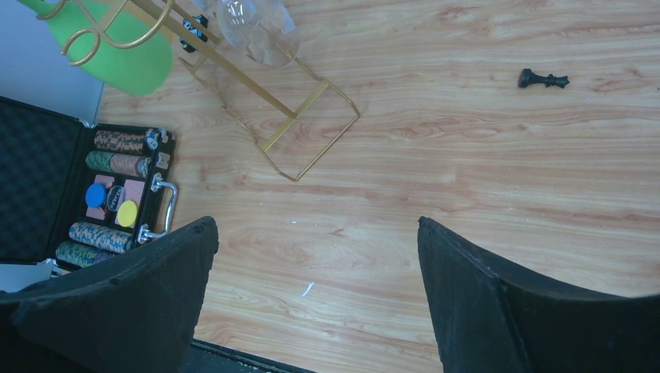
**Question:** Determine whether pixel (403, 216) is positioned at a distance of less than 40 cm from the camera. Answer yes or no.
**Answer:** No

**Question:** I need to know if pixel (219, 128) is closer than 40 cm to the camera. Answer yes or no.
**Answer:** No

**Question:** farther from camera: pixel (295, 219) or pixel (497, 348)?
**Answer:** pixel (295, 219)

